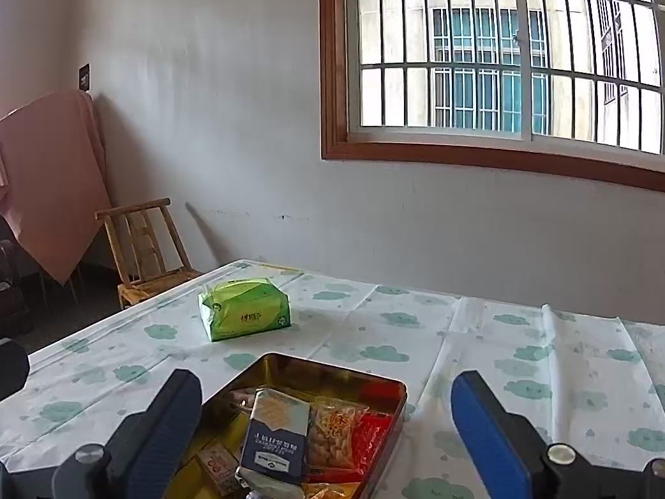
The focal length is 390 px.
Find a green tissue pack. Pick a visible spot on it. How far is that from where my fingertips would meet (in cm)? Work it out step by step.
Where the fingertips would meet: at (327, 374), depth ≈ 12.9 cm
Green tissue pack: at (234, 307), depth ≈ 59.6 cm
Forward = object depth - fingertip depth = 59.6 - 12.9 = 46.7 cm
Right of the fingertips ≈ -14.1 cm
Down from the fingertips ≈ 2.8 cm
Total distance = √(forward² + right² + down²) = √(46.7² + (-14.1)² + 2.8²) = 48.9 cm
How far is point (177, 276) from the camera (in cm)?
177.7
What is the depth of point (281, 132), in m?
1.57
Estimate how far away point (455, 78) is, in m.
1.39
